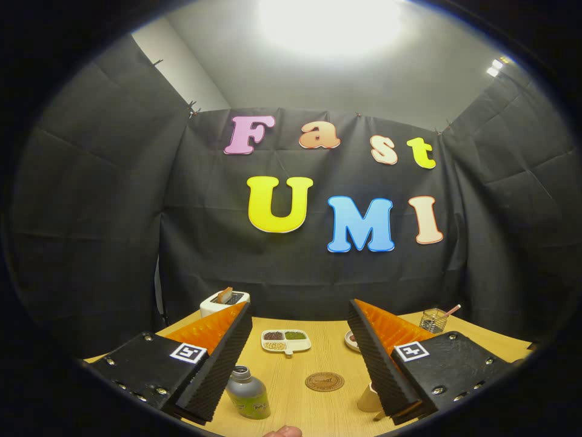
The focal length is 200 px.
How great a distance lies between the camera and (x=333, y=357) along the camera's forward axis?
41.7 centimetres

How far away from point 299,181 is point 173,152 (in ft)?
2.52

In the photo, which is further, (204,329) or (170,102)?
(170,102)

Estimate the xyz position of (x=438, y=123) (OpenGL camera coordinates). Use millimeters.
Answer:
(1734, 1350, -1623)

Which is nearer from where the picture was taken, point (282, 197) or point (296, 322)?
point (296, 322)

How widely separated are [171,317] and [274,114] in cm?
148.4

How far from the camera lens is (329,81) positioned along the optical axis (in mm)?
1569

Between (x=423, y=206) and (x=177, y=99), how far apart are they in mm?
1657

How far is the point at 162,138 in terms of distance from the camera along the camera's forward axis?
2.811 ft

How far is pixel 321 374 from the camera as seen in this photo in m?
0.33

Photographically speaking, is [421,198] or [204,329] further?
[421,198]

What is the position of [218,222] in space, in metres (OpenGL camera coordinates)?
(-0.342, -0.019, -0.894)

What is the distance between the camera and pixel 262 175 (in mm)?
969

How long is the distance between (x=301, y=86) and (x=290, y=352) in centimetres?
243.2

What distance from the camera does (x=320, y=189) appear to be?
948 mm

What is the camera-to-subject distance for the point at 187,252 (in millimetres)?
862

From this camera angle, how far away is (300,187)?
3.109 feet
